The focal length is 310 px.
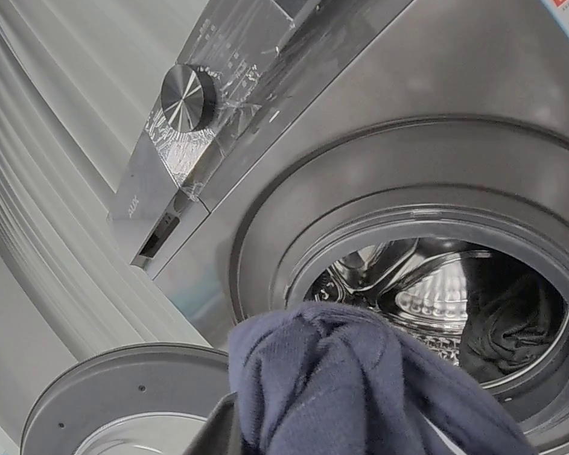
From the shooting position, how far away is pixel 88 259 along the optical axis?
66.14 inches

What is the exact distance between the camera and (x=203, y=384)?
35.6cm

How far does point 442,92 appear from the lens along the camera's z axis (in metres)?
0.176

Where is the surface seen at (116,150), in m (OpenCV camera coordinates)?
(-0.658, -0.307, 1.113)

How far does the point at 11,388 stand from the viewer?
8.226 feet

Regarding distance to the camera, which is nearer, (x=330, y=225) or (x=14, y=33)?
(x=330, y=225)

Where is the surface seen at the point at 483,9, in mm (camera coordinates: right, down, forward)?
(116, -123, 142)

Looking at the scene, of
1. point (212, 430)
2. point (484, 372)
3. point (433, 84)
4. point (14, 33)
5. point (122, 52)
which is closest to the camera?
point (212, 430)

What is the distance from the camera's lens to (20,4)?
0.990 m

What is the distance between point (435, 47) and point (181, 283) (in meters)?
0.385

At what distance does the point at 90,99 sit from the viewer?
1055 millimetres

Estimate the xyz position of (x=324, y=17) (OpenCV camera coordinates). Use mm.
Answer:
(28, -134, 178)

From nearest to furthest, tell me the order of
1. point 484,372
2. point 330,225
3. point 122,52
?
point 330,225 → point 484,372 → point 122,52

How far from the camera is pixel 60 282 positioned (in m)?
2.191

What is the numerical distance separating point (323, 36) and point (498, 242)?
0.187 metres

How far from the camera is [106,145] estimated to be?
1.127 meters

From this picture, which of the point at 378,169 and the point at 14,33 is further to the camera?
the point at 14,33

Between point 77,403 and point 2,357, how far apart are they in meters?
3.963

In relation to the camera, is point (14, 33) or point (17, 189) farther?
point (17, 189)

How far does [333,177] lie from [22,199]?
2582 mm

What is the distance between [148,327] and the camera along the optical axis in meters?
1.658

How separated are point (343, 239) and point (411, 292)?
420 mm

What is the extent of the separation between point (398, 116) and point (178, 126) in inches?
7.10
